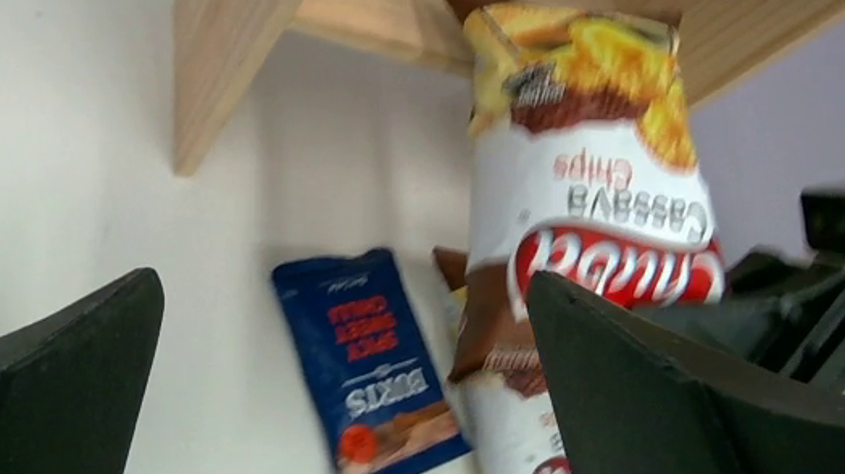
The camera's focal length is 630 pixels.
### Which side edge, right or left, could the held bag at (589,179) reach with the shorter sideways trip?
Right

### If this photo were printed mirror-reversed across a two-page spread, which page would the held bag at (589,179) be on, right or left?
Left

